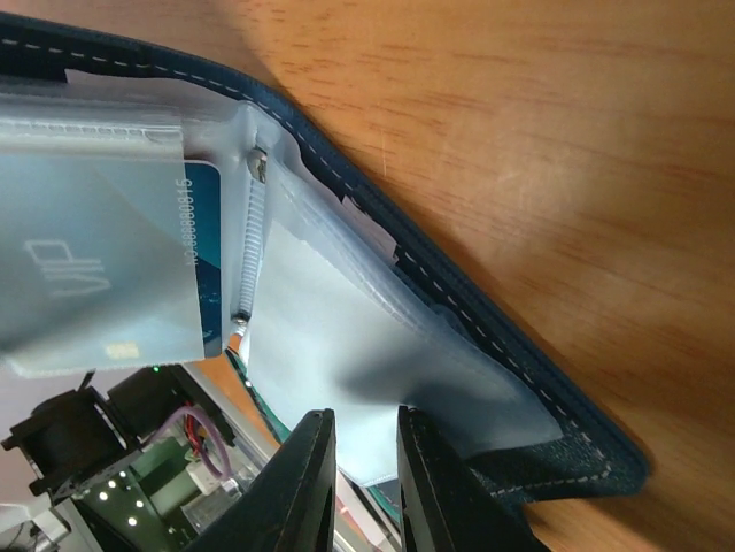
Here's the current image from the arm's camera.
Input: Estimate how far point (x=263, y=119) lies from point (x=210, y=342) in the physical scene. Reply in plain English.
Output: The straight-line distance between point (x=210, y=342) and point (x=263, y=119) is 6.4 cm.
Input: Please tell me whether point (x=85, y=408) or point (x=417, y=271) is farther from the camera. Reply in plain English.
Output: Between point (x=85, y=408) and point (x=417, y=271), the more distant from the lens is point (x=85, y=408).
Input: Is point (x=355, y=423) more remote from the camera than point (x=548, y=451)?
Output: yes
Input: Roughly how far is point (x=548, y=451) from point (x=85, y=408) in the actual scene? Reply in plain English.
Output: The Euclidean distance from point (x=548, y=451) to point (x=85, y=408) measures 46.4 cm.
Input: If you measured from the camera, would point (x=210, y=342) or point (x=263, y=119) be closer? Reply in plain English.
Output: Measured from the camera, the closer of point (x=210, y=342) and point (x=263, y=119) is point (x=263, y=119).
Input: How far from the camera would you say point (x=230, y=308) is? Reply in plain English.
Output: Seen from the camera, point (x=230, y=308) lies at a depth of 11.0 cm.
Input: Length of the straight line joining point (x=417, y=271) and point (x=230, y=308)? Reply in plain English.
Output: The direct distance between point (x=417, y=271) and point (x=230, y=308) works out to 5.9 cm.
